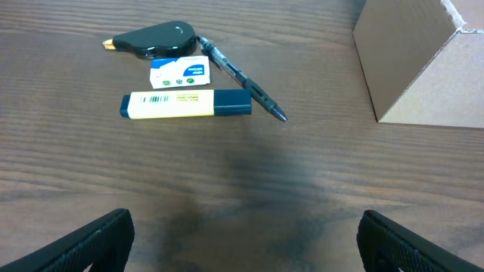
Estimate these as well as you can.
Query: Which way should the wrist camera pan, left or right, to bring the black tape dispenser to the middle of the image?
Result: Left
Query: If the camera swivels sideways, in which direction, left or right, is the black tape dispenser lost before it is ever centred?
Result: Right
